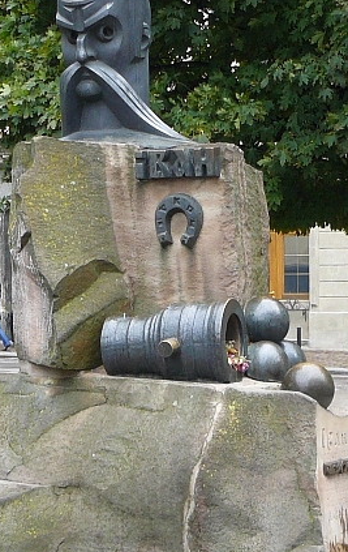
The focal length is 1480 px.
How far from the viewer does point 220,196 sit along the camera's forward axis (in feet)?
23.2

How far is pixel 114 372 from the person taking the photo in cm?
693

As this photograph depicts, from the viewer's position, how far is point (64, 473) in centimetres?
683

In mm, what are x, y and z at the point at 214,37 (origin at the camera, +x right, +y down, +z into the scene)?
(327, -1927, 11942)

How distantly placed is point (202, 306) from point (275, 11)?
5258 mm

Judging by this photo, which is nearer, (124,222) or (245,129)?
(124,222)

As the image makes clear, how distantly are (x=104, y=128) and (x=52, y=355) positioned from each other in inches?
52.8

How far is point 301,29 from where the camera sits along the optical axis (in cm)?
1127

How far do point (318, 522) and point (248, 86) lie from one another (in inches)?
225

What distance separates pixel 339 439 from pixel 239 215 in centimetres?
118

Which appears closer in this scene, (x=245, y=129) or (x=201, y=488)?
(x=201, y=488)

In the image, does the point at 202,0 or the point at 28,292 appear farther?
the point at 202,0

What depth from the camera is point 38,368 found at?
706 cm

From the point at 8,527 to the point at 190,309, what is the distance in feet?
4.31

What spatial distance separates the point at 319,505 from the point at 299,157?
16.4 feet

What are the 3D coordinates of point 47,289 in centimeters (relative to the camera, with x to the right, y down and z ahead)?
(-59, 6, 694)

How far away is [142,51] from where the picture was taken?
25.6ft

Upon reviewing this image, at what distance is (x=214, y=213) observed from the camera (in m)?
7.09

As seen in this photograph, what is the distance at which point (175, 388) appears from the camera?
263 inches

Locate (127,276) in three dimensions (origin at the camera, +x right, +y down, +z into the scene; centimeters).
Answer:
(-23, 0, 719)

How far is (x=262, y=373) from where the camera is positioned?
22.9 feet
